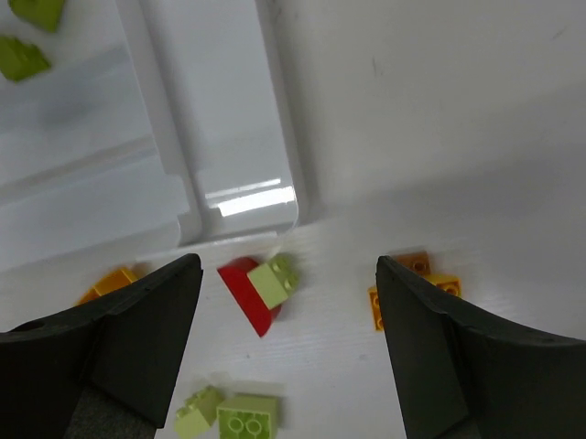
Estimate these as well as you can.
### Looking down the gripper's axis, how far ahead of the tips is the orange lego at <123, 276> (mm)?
72 mm

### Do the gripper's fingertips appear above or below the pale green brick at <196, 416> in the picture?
Above

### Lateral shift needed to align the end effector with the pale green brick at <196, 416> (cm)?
8.1 cm left

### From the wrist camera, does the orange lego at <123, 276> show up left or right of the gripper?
Left

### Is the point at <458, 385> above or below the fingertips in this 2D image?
Below

